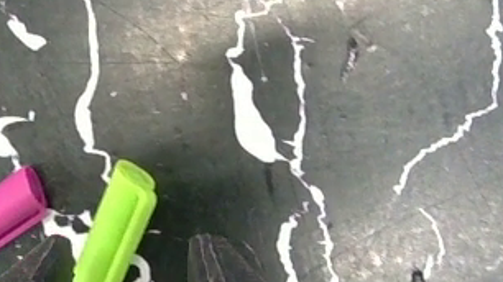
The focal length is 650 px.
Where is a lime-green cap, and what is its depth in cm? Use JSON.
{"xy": [127, 202], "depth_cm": 16.5}
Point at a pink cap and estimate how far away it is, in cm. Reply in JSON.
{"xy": [10, 209], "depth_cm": 16.9}
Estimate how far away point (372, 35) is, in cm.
16.1
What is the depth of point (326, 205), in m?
0.17
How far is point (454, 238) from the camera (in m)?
0.17
